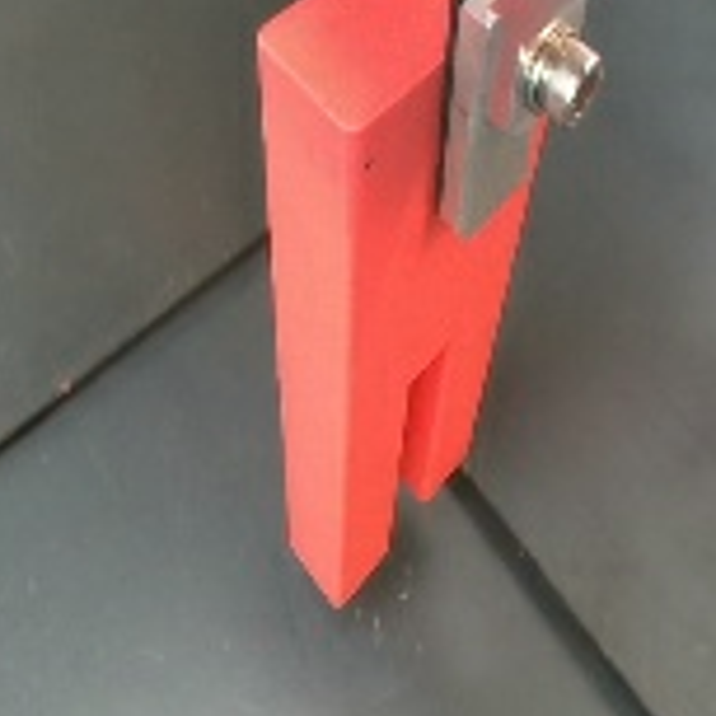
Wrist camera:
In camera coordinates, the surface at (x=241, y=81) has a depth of 31.6 centimeters.
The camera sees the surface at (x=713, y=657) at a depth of 24.2 centimeters.
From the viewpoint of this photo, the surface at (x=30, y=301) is 28.6 centimeters away.
